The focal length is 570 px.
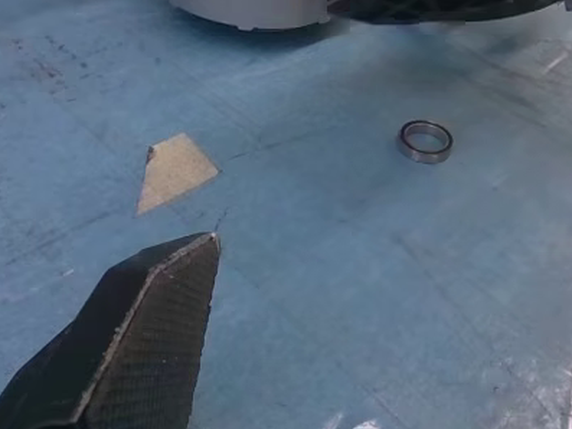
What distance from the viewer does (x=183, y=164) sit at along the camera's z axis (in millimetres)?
190

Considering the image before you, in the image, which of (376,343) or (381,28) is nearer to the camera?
(376,343)

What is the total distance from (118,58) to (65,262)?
0.11m

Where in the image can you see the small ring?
(425,138)

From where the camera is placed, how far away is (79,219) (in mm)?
172

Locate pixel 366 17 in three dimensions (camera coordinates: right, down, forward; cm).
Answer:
(3.2, -7.8, 22.0)

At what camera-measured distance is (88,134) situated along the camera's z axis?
0.20 m

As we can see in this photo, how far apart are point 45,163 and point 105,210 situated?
32 millimetres

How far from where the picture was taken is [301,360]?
140mm

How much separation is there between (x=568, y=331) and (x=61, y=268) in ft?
0.45

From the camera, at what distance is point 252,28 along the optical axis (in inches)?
9.99

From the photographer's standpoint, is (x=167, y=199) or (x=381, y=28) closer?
(x=167, y=199)

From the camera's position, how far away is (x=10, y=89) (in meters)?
0.22

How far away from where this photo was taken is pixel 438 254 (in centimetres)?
16.4

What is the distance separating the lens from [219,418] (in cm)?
13.0

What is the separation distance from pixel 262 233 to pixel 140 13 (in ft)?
0.48

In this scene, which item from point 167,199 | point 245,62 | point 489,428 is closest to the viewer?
point 489,428

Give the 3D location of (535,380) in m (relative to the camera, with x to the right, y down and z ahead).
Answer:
(0.062, 0.042, 0.136)
